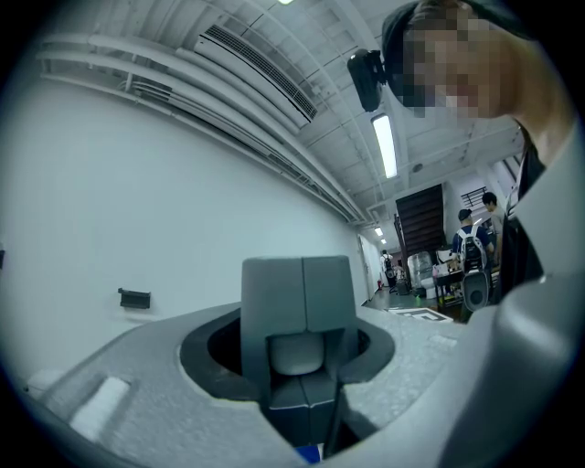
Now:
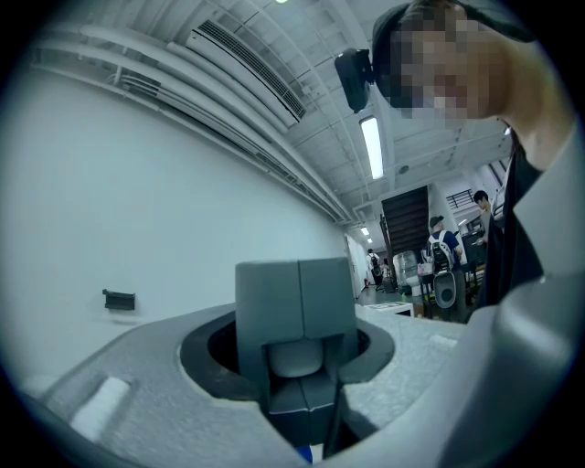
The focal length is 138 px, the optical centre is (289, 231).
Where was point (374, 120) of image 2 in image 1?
[386, 117]
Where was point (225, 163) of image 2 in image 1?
[238, 165]
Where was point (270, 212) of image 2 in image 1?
[283, 213]
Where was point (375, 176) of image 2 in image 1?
[388, 175]
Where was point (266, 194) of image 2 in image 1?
[279, 195]
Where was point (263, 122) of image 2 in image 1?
[275, 123]
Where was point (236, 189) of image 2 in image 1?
[250, 191]
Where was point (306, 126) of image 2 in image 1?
[318, 126]
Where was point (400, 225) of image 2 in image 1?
[415, 225]
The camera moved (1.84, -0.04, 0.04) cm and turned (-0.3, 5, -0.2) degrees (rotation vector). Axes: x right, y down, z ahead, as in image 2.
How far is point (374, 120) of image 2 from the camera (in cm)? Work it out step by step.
Same point in image 1: (386, 117)
Lens distortion: too large to triangulate
Depth: about 106.9 cm
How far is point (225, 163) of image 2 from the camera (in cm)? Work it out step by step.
Same point in image 1: (238, 165)
Lens distortion: too large to triangulate
Depth: about 129.6 cm
